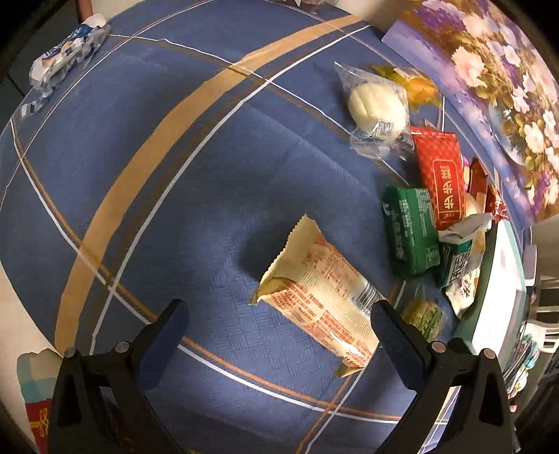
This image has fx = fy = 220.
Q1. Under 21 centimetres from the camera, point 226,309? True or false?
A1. true

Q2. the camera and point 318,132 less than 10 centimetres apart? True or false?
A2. false

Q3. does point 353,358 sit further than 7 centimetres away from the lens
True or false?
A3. true

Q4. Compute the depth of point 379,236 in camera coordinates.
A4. 18.3 centimetres

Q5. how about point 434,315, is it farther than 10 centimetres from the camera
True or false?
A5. true

